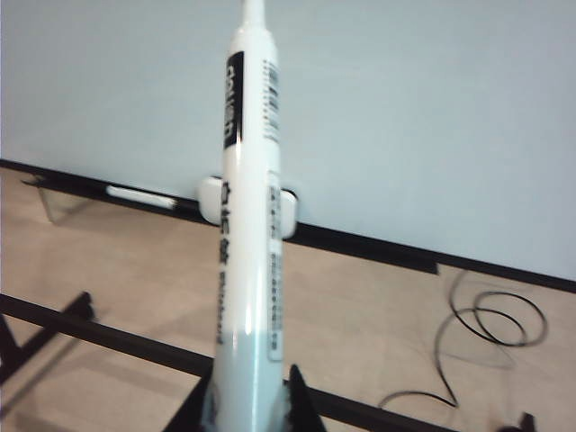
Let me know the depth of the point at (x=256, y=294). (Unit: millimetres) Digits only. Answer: 90
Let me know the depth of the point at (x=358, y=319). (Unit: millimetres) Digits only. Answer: 1299
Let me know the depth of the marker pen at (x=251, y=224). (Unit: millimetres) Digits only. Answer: 96
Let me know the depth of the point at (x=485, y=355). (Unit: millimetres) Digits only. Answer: 1186
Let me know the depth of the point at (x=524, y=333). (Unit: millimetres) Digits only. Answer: 1258
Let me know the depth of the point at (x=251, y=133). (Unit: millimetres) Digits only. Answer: 105
